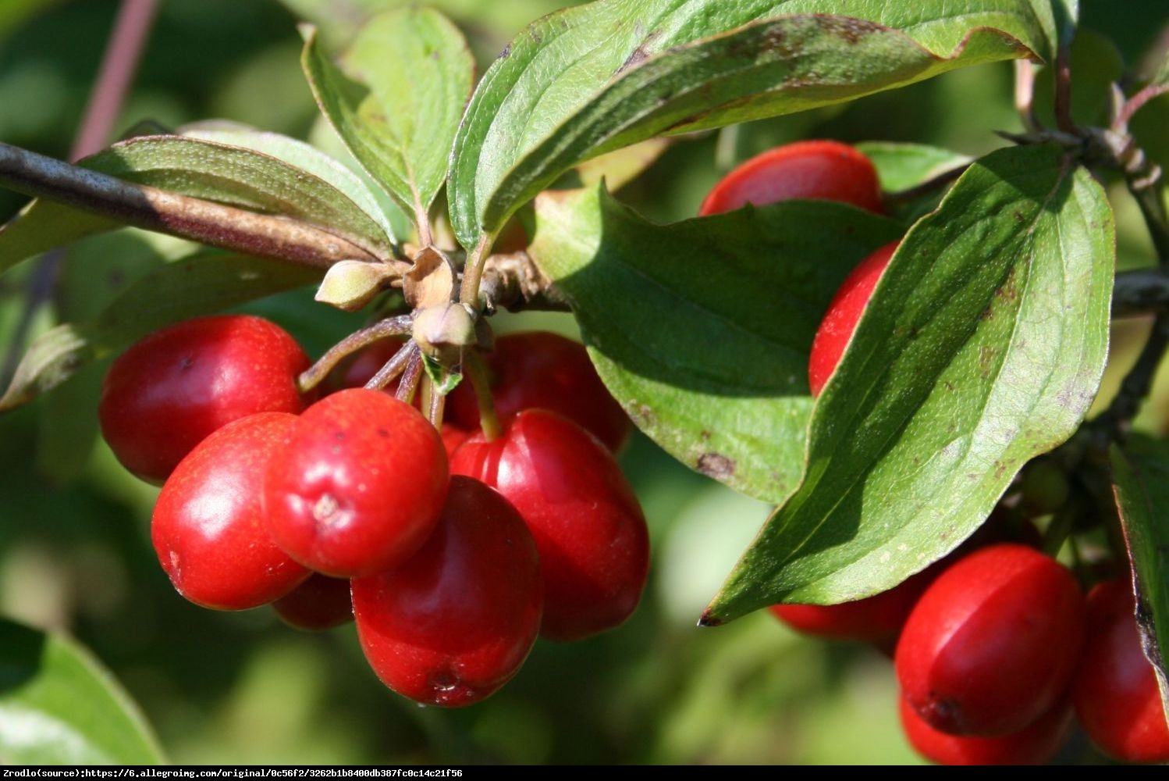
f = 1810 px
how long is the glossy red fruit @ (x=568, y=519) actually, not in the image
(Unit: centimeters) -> 2 centimeters
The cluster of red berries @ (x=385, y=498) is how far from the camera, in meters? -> 0.12 meters
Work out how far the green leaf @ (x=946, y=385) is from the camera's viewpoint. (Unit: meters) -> 0.13 meters
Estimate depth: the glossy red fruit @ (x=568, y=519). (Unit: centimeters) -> 14 centimeters
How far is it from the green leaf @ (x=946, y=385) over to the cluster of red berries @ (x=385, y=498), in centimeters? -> 4 centimeters
